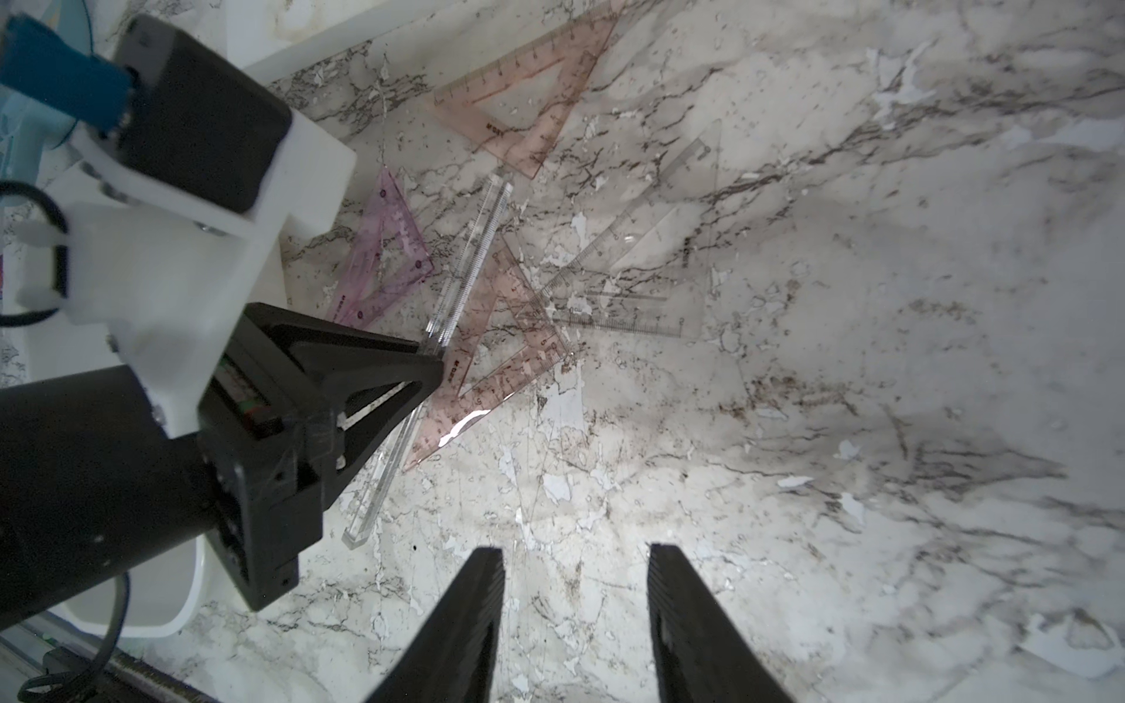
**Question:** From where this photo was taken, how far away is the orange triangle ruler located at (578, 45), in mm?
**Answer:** 187 mm.

